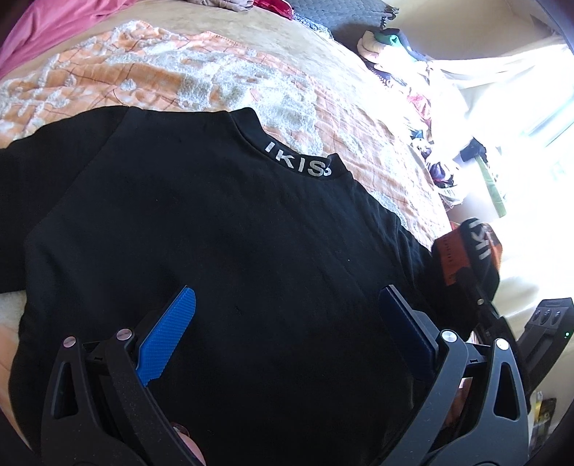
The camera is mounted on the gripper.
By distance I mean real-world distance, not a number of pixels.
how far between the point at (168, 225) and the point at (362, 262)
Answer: about 7.4 in
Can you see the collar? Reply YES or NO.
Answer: YES
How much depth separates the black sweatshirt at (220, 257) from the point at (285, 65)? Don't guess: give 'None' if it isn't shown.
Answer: about 10.0 in
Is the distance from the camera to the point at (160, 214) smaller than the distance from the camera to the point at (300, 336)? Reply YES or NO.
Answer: YES
